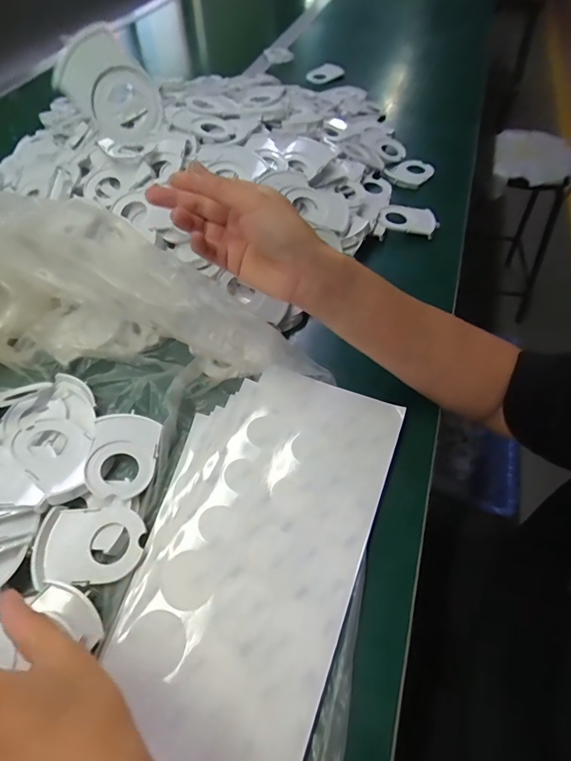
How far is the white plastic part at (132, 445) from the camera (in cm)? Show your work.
Opposite edges: (123, 414), (123, 501)
True span: about 7.4 cm
Span in pixels = 501 - 414 = 87 px
Focal length: about 410 px
Depth = focal length * true span / span in pixels = 410 * 7.4 / 87 = 34.9 cm
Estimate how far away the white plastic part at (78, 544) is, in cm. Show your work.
Opposite edges: (32, 548), (142, 548)
True span: about 8.4 cm
Span in pixels = 142 - 32 = 110 px
Depth = focal length * true span / span in pixels = 410 * 8.4 / 110 = 31.3 cm
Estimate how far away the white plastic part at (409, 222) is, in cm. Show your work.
Opposite edges: (376, 224), (439, 224)
True span: about 8.5 cm
Span in pixels = 439 - 376 = 63 px
Depth = focal length * true span / span in pixels = 410 * 8.5 / 63 = 55.3 cm
